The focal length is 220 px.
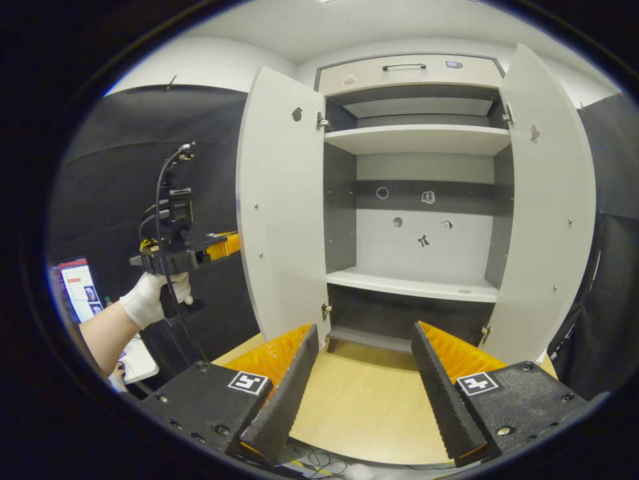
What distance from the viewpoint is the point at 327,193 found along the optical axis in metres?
0.617

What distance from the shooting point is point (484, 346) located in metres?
0.359

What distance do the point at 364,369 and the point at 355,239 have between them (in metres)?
0.574

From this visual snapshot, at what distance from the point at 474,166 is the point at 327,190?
50.9 centimetres

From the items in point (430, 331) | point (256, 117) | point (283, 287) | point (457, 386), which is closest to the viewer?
point (457, 386)

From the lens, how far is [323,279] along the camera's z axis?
2.087 ft

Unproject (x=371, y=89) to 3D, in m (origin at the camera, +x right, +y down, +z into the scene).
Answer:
(0.112, -0.465, 0.431)

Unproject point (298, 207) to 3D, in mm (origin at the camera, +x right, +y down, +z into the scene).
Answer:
(-52, -88, 509)

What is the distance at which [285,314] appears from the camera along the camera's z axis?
498 millimetres

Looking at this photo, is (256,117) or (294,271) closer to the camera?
(256,117)

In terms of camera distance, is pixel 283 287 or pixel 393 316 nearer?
pixel 283 287

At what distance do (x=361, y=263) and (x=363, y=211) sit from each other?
0.247 metres

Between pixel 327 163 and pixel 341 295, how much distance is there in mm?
501

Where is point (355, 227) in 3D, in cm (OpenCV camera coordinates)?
(13.9, -5.5, 83.0)

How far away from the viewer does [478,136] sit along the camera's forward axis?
0.333 meters

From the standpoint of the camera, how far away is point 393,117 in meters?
0.648

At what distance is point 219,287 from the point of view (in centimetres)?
102.7

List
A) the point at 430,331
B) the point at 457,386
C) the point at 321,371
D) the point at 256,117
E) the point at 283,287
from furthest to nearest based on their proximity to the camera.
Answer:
the point at 321,371 > the point at 283,287 > the point at 256,117 > the point at 430,331 > the point at 457,386

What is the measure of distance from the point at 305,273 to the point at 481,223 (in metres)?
0.619

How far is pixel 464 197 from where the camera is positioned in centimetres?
60.0

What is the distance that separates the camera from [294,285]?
1.720 ft

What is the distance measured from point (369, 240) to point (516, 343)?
0.680 metres

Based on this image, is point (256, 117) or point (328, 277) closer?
point (256, 117)
